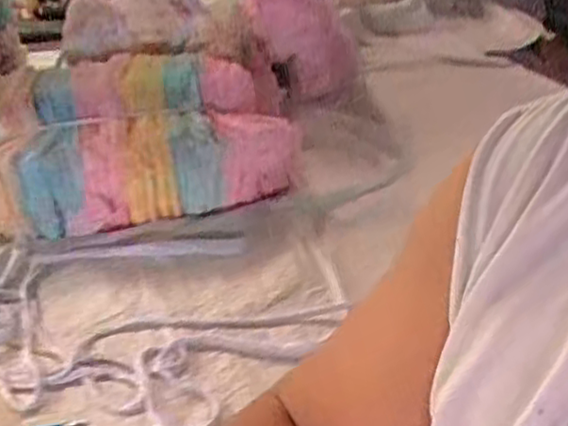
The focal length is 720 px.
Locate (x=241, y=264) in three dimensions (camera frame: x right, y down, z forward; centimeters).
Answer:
(-5.2, 6.3, 87.8)

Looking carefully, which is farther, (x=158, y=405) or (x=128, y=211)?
(x=128, y=211)

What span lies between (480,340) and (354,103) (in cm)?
104.6

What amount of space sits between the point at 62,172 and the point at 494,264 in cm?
72.3

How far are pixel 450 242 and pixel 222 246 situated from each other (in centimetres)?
53.7

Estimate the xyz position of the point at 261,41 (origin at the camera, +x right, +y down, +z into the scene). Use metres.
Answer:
(-0.036, -0.271, 1.138)

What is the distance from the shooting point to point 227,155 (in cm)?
93.5

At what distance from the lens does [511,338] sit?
289mm

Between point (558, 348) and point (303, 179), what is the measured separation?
0.730 meters

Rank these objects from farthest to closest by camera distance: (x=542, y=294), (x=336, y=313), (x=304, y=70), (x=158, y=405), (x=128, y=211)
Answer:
(x=304, y=70) → (x=128, y=211) → (x=336, y=313) → (x=158, y=405) → (x=542, y=294)

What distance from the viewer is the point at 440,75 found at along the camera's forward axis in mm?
1356

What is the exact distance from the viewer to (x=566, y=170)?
0.961ft

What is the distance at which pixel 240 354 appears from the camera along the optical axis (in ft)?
2.428

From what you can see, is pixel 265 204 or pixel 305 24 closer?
pixel 265 204

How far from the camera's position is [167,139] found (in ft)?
3.008

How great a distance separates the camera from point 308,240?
35.65 inches

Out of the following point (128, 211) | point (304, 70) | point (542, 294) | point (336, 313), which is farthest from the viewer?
point (304, 70)

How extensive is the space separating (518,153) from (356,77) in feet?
3.576

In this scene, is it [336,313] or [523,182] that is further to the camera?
[336,313]

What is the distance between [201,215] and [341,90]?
0.505m

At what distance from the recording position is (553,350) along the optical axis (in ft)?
0.901

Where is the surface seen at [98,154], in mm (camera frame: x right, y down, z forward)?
(-246, -78, 948)

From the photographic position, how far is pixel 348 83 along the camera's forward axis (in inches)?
53.37
